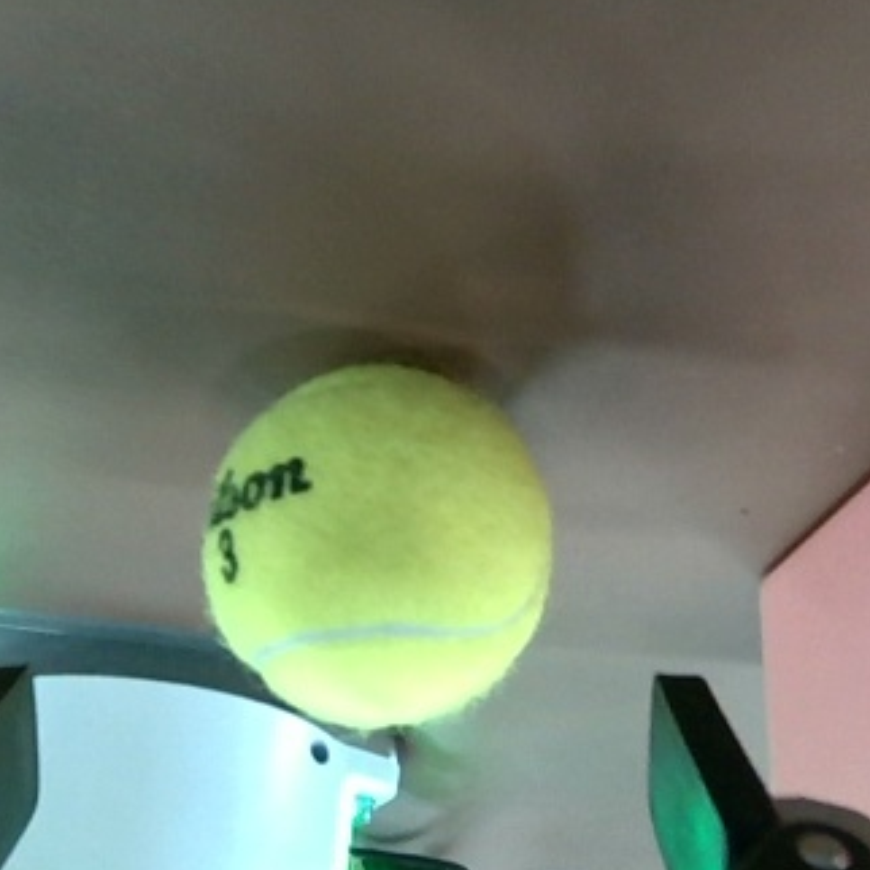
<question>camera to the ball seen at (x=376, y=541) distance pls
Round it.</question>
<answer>7 inches</answer>
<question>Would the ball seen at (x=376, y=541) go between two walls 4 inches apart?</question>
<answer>Yep</answer>
